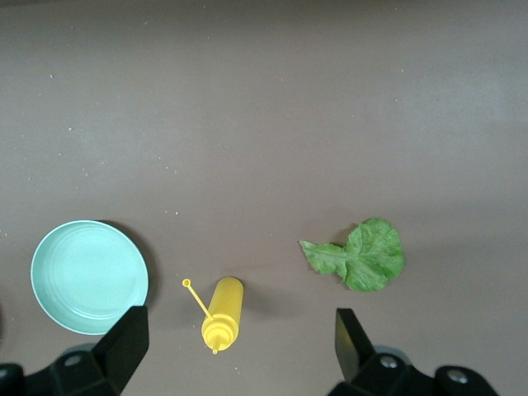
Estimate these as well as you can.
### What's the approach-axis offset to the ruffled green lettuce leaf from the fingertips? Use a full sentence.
The forward distance from the fingertips along the tool axis to the ruffled green lettuce leaf is 351 millimetres.

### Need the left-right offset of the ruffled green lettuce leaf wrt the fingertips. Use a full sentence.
The left/right gap between the gripper fingers and the ruffled green lettuce leaf measures 167 millimetres right.

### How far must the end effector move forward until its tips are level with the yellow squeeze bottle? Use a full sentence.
To be level with the yellow squeeze bottle, the gripper must still advance 242 millimetres.

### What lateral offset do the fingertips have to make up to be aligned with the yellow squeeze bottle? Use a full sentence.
Lining my fingers up with the yellow squeeze bottle takes a sideways move of 42 millimetres left.

